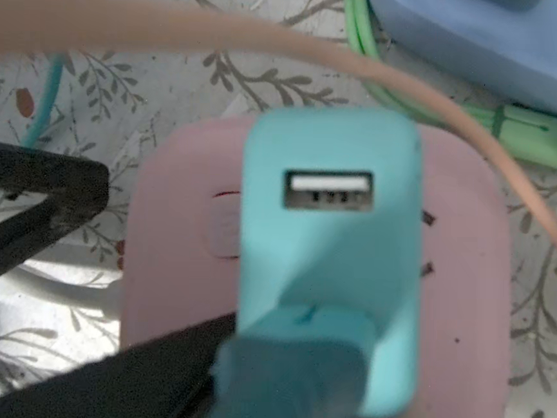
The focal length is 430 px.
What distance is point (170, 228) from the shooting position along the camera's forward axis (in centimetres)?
11.7

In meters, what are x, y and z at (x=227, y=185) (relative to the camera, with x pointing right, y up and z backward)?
(-0.012, 0.006, -0.112)

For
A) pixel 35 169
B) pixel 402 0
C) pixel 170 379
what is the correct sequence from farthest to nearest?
pixel 35 169
pixel 402 0
pixel 170 379

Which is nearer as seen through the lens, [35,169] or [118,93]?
[35,169]

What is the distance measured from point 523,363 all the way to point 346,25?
0.110 metres

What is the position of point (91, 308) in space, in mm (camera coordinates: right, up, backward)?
(-60, -31, -158)

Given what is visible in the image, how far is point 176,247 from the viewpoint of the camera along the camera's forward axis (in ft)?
0.383

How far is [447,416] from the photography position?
0.098 meters

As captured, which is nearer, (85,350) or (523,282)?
(523,282)

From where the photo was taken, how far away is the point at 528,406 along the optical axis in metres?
0.120

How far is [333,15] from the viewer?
135mm

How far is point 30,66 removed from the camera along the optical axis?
0.164 metres

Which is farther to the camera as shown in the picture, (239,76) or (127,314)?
(239,76)

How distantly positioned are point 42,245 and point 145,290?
38 mm

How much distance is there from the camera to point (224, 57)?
5.70 inches

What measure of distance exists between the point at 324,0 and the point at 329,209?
99 mm

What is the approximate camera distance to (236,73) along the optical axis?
0.472 ft

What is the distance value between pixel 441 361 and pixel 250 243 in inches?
2.51

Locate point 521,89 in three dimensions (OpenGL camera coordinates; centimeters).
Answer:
(6.6, 3.0, -10.7)

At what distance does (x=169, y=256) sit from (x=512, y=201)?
9.8cm

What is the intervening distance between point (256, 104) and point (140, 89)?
39mm

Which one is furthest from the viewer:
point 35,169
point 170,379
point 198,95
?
point 198,95

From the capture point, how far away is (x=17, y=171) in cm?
12.1
